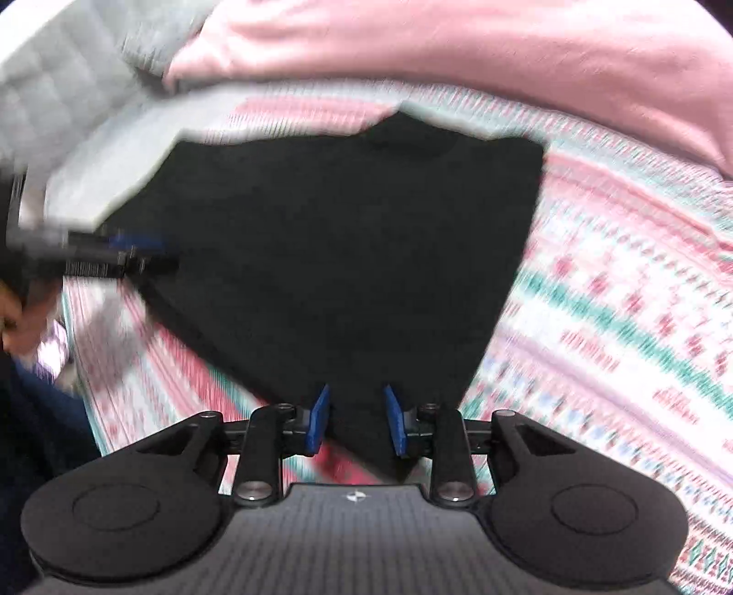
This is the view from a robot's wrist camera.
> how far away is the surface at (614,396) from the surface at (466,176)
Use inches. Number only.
7.2
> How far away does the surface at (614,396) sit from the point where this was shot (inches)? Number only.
5.6
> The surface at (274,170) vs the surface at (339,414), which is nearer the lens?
surface at (339,414)
